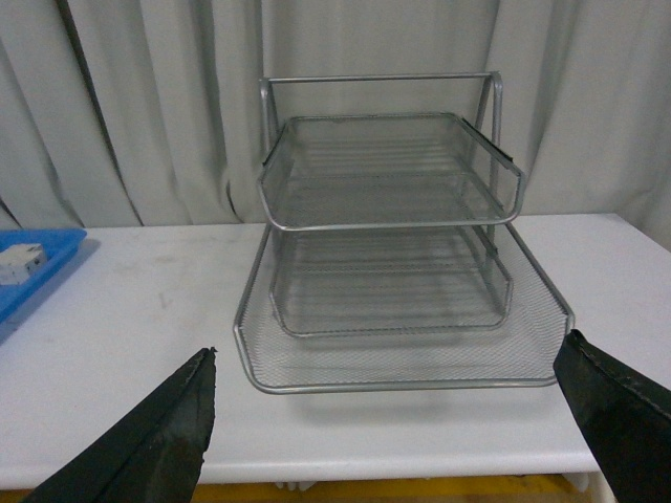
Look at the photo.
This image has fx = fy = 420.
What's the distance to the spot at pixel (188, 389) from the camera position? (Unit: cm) 8.3cm
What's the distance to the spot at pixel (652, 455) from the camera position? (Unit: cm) 7.3cm
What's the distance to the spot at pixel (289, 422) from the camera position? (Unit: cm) 39.1cm
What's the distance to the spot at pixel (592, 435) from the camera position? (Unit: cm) 8.8cm
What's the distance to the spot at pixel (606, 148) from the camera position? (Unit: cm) 65.7cm
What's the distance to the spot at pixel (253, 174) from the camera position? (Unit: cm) 67.9cm
